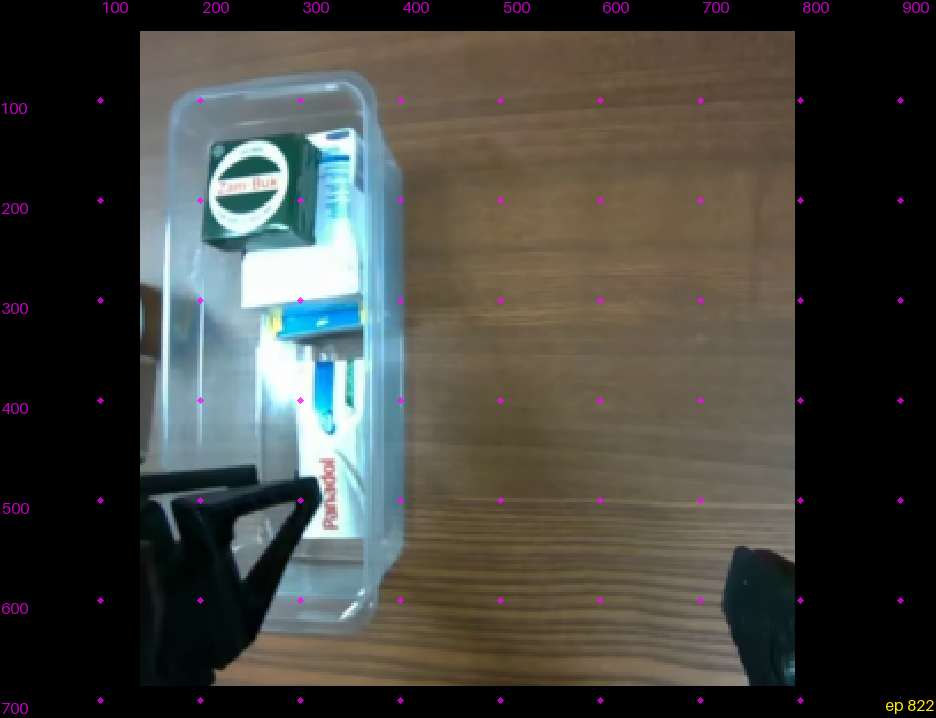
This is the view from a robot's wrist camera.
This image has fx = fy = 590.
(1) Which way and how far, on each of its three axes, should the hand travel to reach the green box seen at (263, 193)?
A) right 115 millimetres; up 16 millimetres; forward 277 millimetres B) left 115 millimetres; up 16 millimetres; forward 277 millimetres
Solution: B
